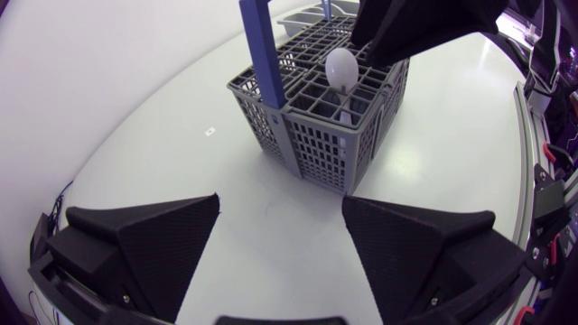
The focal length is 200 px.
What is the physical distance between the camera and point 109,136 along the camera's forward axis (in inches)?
19.04

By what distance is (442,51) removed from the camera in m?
0.365

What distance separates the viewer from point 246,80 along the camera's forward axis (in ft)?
0.651

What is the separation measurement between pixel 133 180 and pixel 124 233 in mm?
387

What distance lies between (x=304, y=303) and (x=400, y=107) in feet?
0.996

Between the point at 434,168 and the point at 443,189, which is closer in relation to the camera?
the point at 443,189

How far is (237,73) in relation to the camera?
1.525 ft

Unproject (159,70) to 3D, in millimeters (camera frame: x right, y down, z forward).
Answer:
(-388, -244, 540)

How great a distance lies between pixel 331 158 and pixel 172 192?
255 millimetres

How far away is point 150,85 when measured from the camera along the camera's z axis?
0.540 metres

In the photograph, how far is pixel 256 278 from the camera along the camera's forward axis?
189 mm

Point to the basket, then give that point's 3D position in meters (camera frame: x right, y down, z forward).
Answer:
(315, 126), at (0.026, -0.015, 0.152)

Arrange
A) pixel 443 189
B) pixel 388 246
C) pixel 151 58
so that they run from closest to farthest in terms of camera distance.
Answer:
pixel 388 246 < pixel 443 189 < pixel 151 58

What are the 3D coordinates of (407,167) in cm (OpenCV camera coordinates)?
(16.2, 2.6, 22.4)

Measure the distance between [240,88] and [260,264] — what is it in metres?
0.187

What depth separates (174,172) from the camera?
31.3cm

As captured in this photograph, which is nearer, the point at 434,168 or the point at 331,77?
the point at 331,77

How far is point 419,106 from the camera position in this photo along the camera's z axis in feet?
0.913
